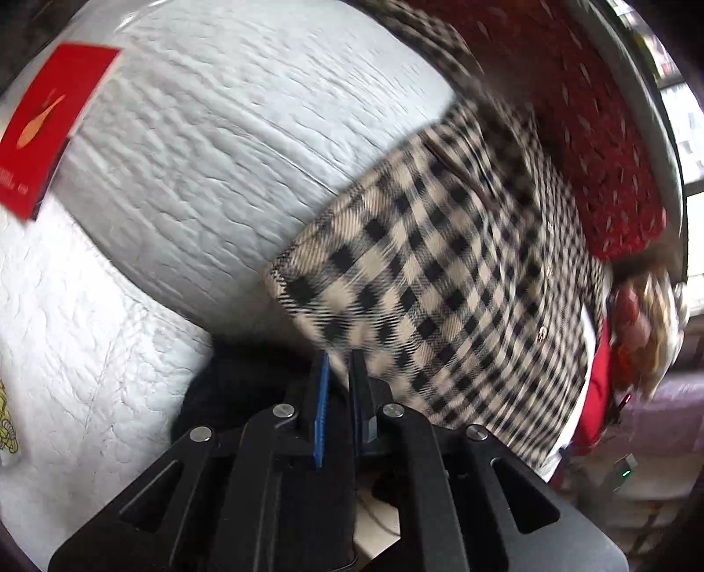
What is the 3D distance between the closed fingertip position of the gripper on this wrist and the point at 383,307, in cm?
3.7

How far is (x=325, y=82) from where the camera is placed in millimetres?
145

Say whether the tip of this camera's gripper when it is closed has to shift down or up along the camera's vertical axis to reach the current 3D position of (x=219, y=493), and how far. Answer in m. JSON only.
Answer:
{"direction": "down", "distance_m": 0.021}

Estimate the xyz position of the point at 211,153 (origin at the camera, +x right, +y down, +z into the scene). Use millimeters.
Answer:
(-72, -75, 123)

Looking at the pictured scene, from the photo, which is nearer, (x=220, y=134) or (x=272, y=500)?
(x=272, y=500)

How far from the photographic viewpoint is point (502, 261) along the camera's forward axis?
215mm

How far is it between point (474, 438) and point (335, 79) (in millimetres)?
212

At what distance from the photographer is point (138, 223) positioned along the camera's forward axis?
112 mm

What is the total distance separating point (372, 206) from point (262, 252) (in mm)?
68

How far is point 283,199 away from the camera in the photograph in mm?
142

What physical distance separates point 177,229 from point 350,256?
94mm

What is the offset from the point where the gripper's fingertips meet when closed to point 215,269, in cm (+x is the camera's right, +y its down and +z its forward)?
(-6.8, -4.6, 0.3)

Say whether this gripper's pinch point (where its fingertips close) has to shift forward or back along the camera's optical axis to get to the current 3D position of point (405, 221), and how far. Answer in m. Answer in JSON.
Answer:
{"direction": "forward", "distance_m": 0.032}

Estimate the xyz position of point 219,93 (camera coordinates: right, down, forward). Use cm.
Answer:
(-7.3, -11.6, 11.6)

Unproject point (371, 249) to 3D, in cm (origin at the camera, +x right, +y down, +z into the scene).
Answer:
(1.5, -2.3, 14.8)

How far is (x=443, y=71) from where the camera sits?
0.702 ft

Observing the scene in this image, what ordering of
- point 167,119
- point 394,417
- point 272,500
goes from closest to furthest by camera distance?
point 272,500, point 394,417, point 167,119

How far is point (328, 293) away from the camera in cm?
13.4

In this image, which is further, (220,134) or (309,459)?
(220,134)

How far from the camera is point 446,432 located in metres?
0.068

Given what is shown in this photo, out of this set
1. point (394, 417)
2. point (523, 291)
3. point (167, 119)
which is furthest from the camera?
point (523, 291)

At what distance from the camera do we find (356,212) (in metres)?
0.147

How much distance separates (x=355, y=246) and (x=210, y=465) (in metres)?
0.121

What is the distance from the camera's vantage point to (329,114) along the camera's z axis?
0.485 ft

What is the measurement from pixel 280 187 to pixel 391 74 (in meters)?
0.150

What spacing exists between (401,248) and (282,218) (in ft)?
0.233
